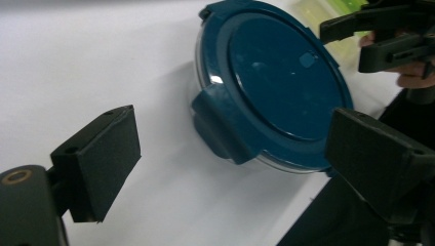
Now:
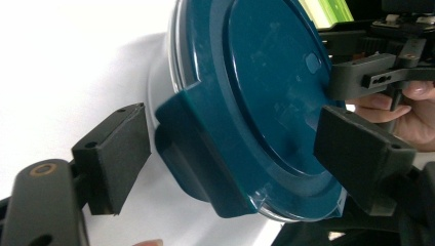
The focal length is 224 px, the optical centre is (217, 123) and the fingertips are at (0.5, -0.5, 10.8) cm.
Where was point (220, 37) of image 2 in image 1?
[225, 57]
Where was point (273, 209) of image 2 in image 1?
[273, 158]
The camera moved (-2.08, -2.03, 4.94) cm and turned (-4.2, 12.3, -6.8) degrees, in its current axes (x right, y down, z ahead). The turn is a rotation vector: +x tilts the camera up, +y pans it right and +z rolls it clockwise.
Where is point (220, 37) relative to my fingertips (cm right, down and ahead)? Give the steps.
In image 1: (225, 57)
Lens distortion: small
Without the rotation = (225, 57) rotated by (4.2, -12.3, 6.8) degrees = (185, 36)
Shift in x = 185 - 220 = -35 px
Pixels from centre = 185 - 217 = -32 px
Depth = (focal length × move right - pixels from centre × move ahead) / shift = (224 × (-2.08) - (-32) × 4.94) / (-35) = (-465.92 - (-158.08)) / (-35) = -307.84 / (-35) = 8.8 cm
Right of the camera = (x - centre x) × depth / focal length = (220 - 217) × 8.8 / 224 = 0.1 cm
Down from the camera = (y - centre y) × depth / focal length = (37 - 123) × 8.8 / 224 = -3.4 cm
From the fingertips = (right, down, depth) - fingertips = (0.1, -3.4, 8.8) - (0.5, -0.5, 10.8) = (-0.4, -2.9, -2.0) cm
Between the fingers? no
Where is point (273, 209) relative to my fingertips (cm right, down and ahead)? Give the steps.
In image 1: (273, 158)
Lens distortion: small
Without the rotation = (273, 158) rotated by (4.2, -12.3, 6.8) degrees = (220, 144)
Shift in y = 144 - 209 = -65 px
Pixels from centre = 144 - 123 = 21 px
Depth = (focal length × move down - pixels from centre × move ahead) / shift = (224 × (-2.03) - 21 × 4.94) / (-65) = (-454.72 - 103.74) / (-65) = -558.46 / (-65) = 8.6 cm
Right of the camera = (x - centre x) × depth / focal length = (273 - 217) × 8.6 / 224 = 2.1 cm
Down from the camera = (y - centre y) × depth / focal length = (209 - 123) × 8.6 / 224 = 3.3 cm
From the fingertips = (right, down, depth) - fingertips = (2.1, 3.3, 8.6) - (0.5, -0.5, 10.8) = (1.6, 3.8, -2.2) cm
Between the fingers? no
